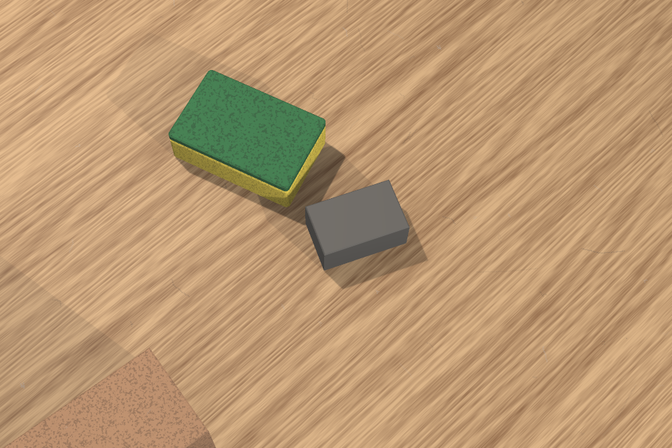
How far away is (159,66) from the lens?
0.723m

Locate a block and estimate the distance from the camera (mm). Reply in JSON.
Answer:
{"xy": [356, 225], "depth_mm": 645}

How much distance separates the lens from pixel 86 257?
2.172 feet

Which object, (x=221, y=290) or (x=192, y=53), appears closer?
(x=221, y=290)

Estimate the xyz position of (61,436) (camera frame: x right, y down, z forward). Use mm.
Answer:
(-148, 115, 545)

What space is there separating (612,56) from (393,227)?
0.225 m

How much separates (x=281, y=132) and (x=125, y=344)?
0.560 feet

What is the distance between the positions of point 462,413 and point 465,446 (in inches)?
0.82

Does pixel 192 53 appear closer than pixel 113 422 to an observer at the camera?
No

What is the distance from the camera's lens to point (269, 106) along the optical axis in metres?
0.676

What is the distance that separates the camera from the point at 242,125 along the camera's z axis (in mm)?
669

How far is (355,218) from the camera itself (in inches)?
25.48

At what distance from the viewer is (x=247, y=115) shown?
672 mm

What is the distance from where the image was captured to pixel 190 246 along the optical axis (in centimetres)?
66.7

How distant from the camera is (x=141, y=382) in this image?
0.558 meters

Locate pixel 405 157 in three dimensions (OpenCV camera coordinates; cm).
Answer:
(4.8, -4.6, 69.7)

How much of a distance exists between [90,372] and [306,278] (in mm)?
149

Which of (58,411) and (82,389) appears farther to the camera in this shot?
(82,389)
